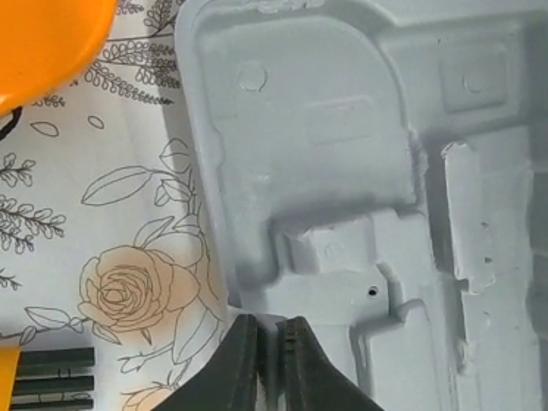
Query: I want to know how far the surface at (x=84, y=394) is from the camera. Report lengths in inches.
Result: about 6.5 inches
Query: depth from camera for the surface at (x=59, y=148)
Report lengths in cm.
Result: about 15.7 centimetres
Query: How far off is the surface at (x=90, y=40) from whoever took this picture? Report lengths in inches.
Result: about 5.4 inches
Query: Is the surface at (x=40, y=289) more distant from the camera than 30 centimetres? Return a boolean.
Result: false
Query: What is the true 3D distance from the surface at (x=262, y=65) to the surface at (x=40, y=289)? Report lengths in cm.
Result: about 9.0 centimetres
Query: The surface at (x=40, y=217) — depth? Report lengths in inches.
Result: about 6.2 inches
